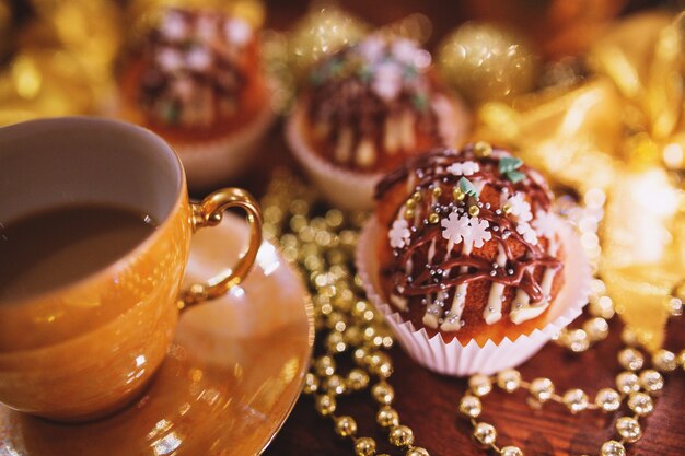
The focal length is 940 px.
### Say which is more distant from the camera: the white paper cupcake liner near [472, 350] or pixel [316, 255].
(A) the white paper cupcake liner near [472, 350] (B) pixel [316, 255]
B

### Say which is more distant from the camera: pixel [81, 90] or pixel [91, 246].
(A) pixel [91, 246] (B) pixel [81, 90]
B

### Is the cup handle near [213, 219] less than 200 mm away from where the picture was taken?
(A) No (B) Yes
A

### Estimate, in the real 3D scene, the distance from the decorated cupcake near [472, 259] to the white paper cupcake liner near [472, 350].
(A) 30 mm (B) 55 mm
A

